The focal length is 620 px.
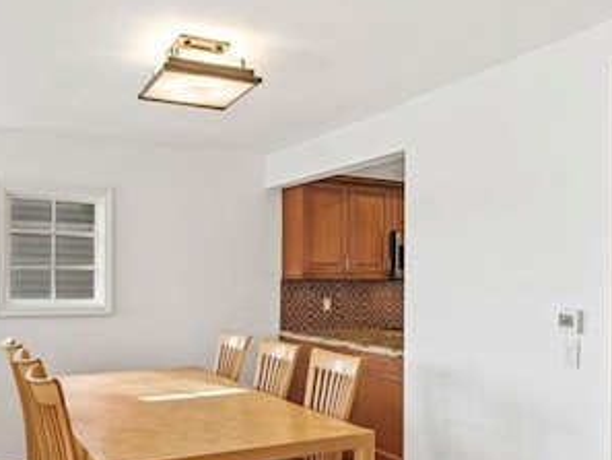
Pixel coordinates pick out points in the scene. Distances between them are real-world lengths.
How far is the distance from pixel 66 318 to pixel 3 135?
4.30 feet

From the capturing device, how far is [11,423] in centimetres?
396

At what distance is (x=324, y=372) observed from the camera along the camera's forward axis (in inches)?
121

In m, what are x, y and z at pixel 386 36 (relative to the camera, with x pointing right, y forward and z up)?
(0.32, 2.74, 0.79)

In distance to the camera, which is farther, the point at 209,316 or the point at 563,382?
the point at 209,316

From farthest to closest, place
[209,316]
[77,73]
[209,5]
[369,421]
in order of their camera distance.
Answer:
1. [209,316]
2. [369,421]
3. [77,73]
4. [209,5]

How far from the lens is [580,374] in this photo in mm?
2566

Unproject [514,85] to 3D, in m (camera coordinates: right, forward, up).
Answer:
(0.92, 2.99, 0.63)

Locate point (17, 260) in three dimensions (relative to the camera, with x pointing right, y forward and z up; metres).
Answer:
(-2.02, 4.20, -0.22)

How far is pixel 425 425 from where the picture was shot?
131 inches

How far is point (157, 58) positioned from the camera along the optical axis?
2969mm

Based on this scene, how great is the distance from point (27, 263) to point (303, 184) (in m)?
2.18

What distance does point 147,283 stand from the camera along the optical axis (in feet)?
14.9

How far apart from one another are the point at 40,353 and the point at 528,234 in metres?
3.17

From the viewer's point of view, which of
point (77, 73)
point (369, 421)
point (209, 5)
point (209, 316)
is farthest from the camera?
point (209, 316)

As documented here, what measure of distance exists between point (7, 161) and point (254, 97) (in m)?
1.83

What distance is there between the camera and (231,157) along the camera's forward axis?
4.98m

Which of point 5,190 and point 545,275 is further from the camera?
point 5,190

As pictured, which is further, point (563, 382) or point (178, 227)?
point (178, 227)

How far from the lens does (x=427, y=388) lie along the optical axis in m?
3.34

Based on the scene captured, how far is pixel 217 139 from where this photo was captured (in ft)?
15.0

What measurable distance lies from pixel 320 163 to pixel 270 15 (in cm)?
198

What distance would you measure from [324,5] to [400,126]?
54.0 inches
